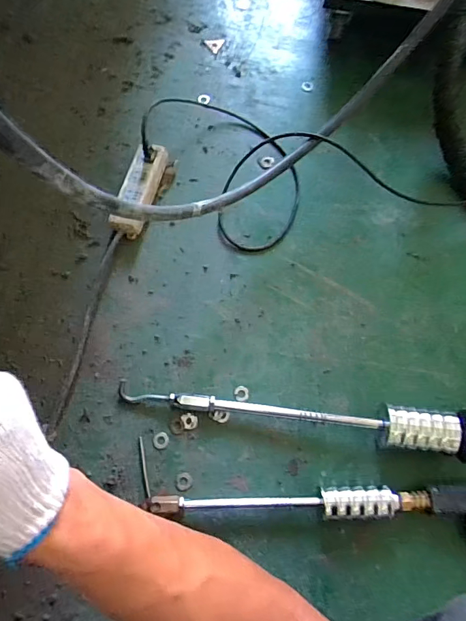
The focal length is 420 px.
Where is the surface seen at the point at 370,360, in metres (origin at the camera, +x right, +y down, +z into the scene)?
(0.234, 0.085, 0.718)

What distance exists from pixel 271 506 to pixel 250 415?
0.134m

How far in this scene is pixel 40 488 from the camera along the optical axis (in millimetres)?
234

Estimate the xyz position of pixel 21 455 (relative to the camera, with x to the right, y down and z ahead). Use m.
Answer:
(-0.110, 0.075, 0.219)

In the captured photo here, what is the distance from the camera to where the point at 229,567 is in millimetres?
313

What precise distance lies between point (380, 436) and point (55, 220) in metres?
0.659

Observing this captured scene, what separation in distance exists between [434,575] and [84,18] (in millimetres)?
1200

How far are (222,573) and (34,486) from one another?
15.8 centimetres

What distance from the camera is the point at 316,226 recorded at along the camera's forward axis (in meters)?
0.772

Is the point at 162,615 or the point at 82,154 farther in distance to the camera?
the point at 82,154

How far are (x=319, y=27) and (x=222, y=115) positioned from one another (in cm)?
29.2

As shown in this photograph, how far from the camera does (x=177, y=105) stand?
2.797ft

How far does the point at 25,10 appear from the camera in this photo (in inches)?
35.06

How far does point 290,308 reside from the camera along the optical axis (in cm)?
71.8

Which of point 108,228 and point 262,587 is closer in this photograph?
point 262,587

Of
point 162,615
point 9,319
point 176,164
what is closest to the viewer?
point 162,615

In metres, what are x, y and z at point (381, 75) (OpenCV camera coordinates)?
(0.232, -0.368, 0.659)

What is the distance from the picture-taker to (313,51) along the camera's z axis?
0.884 metres

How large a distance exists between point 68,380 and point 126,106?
556 mm

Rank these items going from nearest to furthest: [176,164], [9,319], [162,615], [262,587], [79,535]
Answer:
[79,535] → [162,615] → [262,587] → [9,319] → [176,164]

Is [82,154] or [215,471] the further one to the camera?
[82,154]

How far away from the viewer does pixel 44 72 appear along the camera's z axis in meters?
0.859

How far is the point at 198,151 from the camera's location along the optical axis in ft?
2.669
